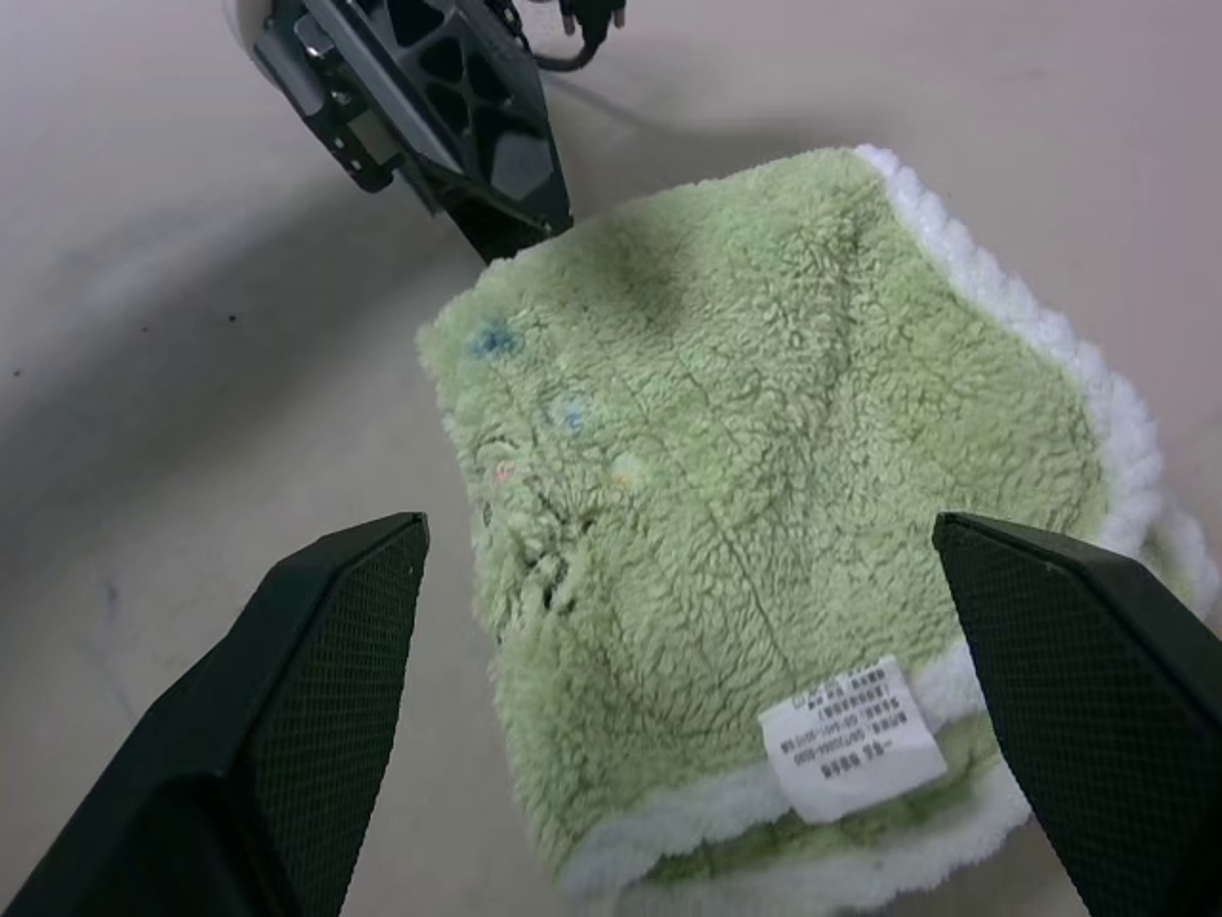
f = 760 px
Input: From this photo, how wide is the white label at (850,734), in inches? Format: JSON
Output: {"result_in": 0.9}
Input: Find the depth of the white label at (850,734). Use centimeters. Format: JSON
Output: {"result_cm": 11.3}
